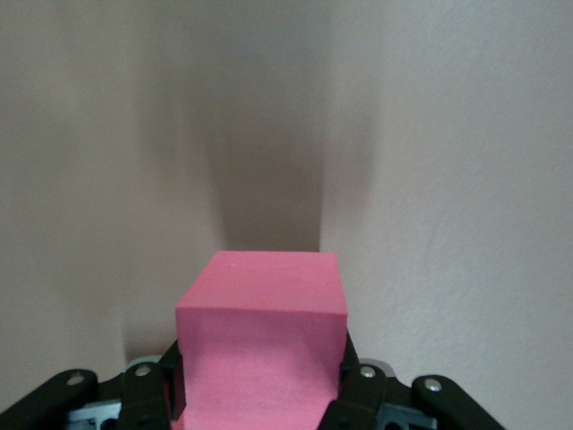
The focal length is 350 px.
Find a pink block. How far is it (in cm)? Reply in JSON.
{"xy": [261, 317], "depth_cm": 11.8}
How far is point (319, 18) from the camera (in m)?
0.191
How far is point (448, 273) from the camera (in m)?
0.208
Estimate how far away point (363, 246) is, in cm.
21.4
